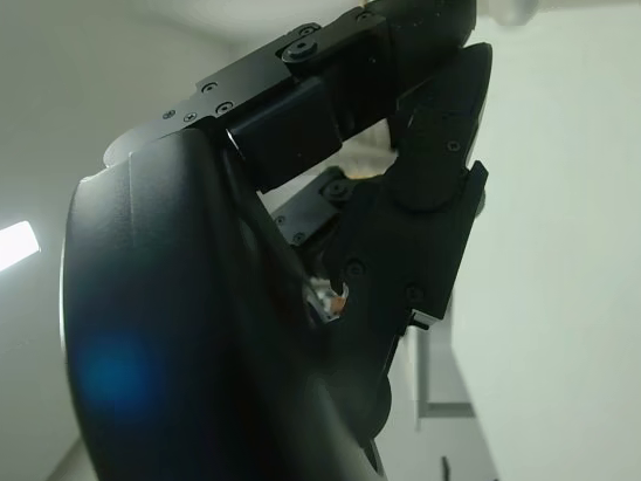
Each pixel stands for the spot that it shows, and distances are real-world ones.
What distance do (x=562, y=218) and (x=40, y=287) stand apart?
2.75 meters

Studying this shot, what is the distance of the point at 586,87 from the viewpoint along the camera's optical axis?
0.716ft

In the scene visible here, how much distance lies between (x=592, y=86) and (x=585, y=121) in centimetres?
2.4

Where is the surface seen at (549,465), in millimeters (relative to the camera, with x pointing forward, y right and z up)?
(377, 248, -243)

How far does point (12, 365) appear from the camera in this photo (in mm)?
2109

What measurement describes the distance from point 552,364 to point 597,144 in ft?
0.72

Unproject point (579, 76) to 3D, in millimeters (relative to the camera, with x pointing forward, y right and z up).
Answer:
(223, 175, 111)

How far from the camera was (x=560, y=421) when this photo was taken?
33.7 cm

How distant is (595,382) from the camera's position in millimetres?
265

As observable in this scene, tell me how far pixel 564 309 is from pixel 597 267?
69 mm

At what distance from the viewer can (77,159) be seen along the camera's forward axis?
92.83 inches

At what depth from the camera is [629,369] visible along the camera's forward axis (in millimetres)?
224

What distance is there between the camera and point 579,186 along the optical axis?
24.6 centimetres

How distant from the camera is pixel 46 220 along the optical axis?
2.22 m

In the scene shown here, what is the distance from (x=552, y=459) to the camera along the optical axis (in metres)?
0.37

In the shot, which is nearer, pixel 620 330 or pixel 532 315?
pixel 620 330

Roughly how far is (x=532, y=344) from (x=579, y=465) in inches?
4.37

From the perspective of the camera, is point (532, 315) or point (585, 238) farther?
point (532, 315)

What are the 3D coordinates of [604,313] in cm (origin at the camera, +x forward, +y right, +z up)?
(24.2, 20.1, -5.2)

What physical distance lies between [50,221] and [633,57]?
2799 millimetres
